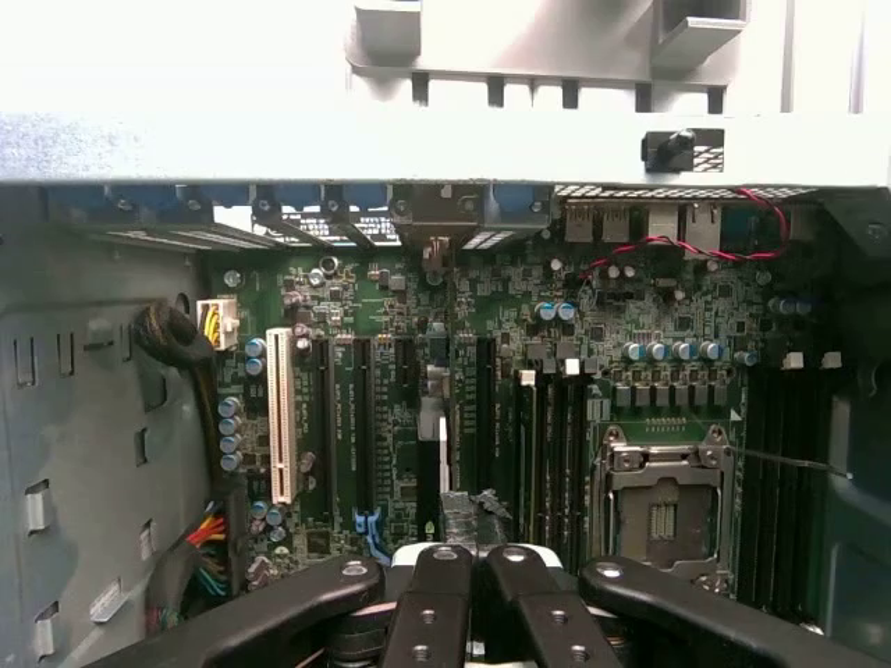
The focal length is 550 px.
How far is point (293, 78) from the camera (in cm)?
27.9
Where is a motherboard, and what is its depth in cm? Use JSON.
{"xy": [536, 386], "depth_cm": 27.1}
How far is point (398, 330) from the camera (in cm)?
27.7
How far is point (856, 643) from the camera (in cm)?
27.9
